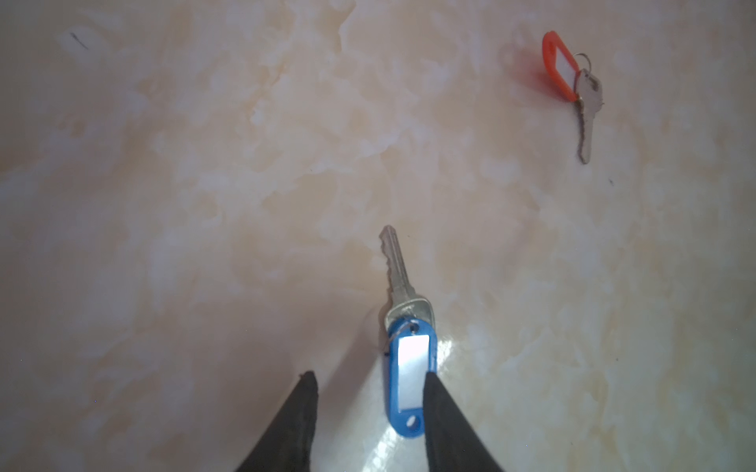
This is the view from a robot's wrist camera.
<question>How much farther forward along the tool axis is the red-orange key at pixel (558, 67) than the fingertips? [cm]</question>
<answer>Around 10.5 centimetres forward.</answer>
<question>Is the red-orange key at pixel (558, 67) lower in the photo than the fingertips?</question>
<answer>No.</answer>
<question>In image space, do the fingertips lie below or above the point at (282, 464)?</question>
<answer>The fingertips appear above the point at (282, 464) in the 2D image.</answer>
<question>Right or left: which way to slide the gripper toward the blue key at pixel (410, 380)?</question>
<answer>Right, judging by the image.</answer>
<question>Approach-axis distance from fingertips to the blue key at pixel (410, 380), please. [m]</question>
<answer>0.016 metres in the pointing direction.</answer>
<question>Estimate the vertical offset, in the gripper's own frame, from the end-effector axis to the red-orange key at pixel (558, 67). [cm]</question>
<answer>Go 10.0 centimetres up.</answer>
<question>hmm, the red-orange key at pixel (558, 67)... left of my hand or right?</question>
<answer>Right, I think.</answer>
